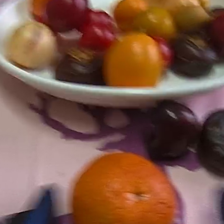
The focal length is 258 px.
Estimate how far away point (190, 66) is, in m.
0.185
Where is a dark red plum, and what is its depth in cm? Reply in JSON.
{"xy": [173, 130], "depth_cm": 14.1}
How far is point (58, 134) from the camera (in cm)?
16.3
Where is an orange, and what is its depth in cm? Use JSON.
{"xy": [125, 204], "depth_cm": 9.8}
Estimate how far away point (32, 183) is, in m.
0.139
